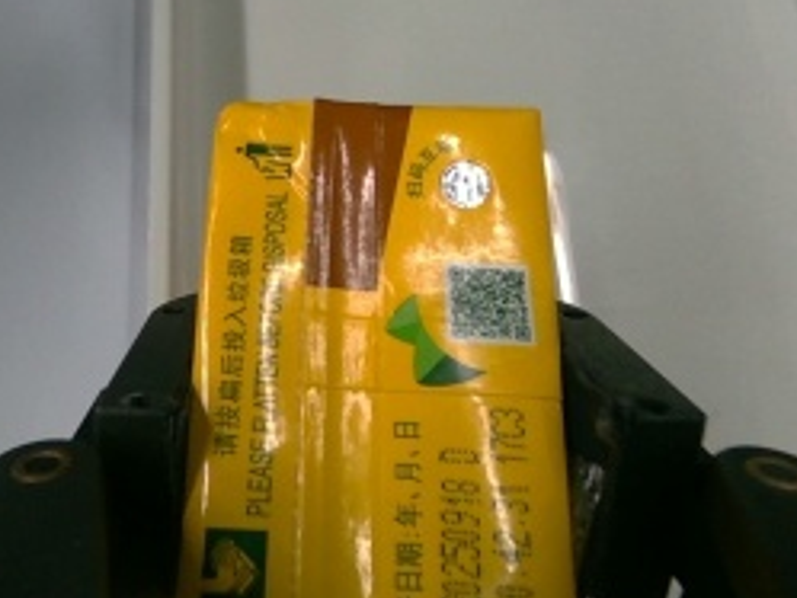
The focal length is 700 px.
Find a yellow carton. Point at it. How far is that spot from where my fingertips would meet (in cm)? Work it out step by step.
Where the fingertips would meet: at (351, 335), depth ~ 11.2 cm
Yellow carton: at (376, 558), depth ~ 7.2 cm
Forward = object depth - fingertip depth = 7.2 - 11.2 = -4.0 cm
Right of the fingertips ~ -0.1 cm
Down from the fingertips ~ 2.1 cm
Total distance = sqrt(forward**2 + right**2 + down**2) = sqrt((-4.0)**2 + (-0.1)**2 + 2.1**2) = 4.5 cm
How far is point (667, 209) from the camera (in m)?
0.196
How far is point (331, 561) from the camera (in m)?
0.072
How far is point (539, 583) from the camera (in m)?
0.071
